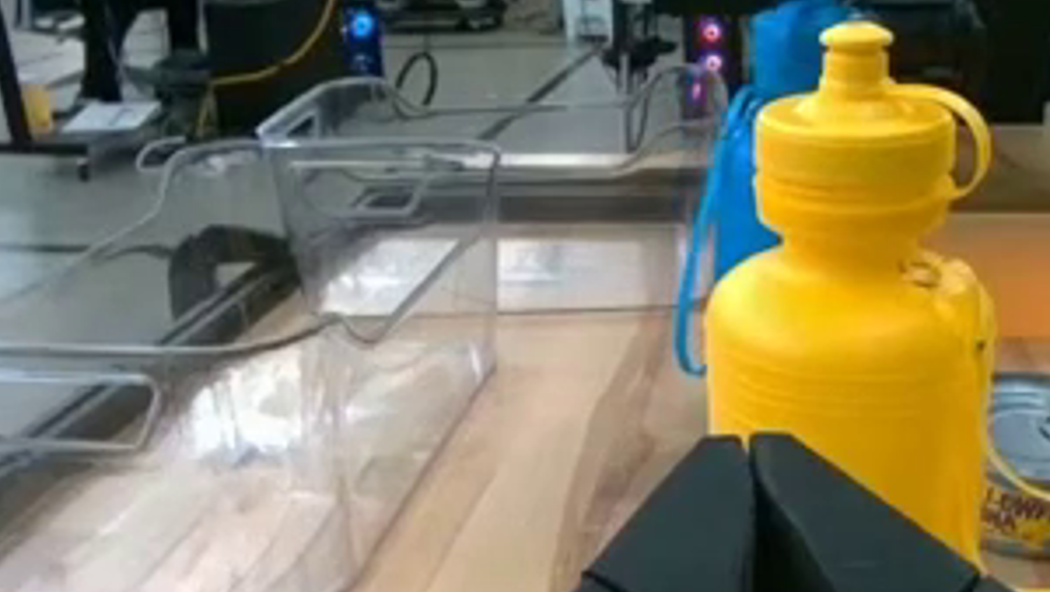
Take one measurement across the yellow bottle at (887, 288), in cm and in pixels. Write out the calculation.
Real size ≈ 6.4 cm
Edges: (725, 276), (990, 297)
Size in the image = √((990 − 725)² + (297 − 276)²) = 266 px
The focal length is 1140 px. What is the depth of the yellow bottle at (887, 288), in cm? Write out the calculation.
Depth = focal length × real size / size in the image = 1140 × 6.4 / 266 = 27.4 cm
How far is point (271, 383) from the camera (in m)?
0.350
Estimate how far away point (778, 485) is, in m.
0.092
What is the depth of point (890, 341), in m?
0.257
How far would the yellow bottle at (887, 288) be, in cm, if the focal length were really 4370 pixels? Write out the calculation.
Depth = focal length × real size / size in the image = 4370 × 6.4 / 266 = 105.1 cm
